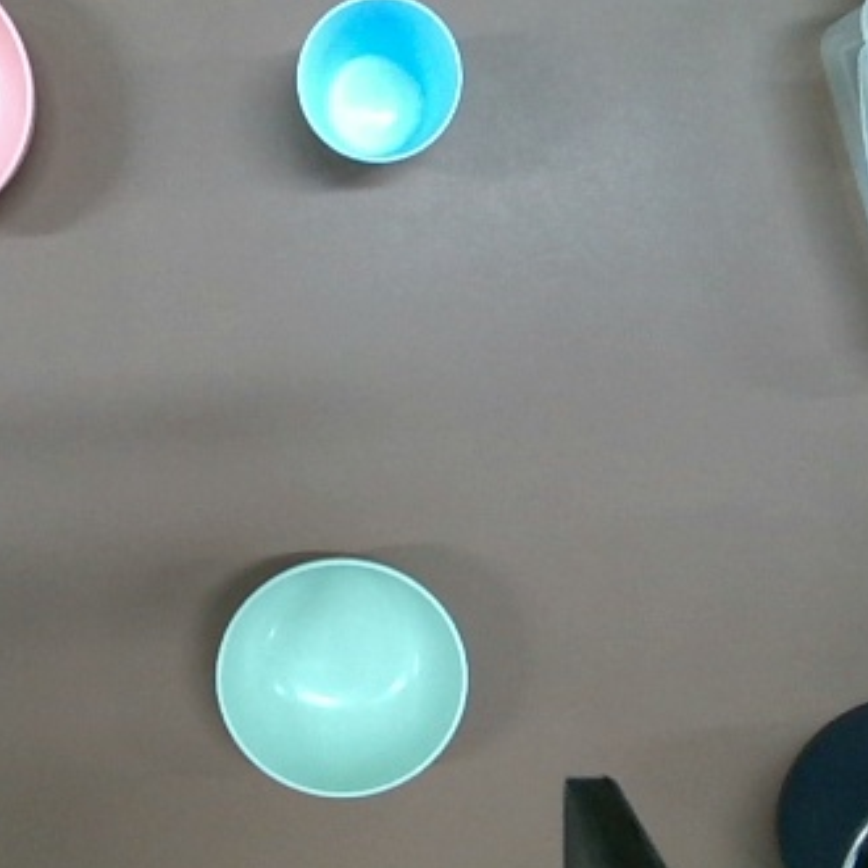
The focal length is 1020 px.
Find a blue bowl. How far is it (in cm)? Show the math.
Pixel: (377, 82)
Endpoints: (322, 19), (437, 135)
Apparent size = √((437 - 322)² + (135 - 19)²) = 163 px
Physical size ≈ 8.0 cm
Distance = focal length · physical size / apparent size = 1020 · 8.0 / 163 = 50.1 cm
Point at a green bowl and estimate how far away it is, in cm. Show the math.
Pixel: (343, 666)
Endpoints: (217, 677), (466, 677)
Apparent size = 466 - 217 = 249 px
Physical size ≈ 13.9 cm
Distance = focal length · physical size / apparent size = 1020 · 13.9 / 249 = 56.9 cm
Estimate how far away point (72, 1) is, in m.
0.543
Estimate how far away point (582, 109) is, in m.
0.547
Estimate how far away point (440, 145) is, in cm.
55.2
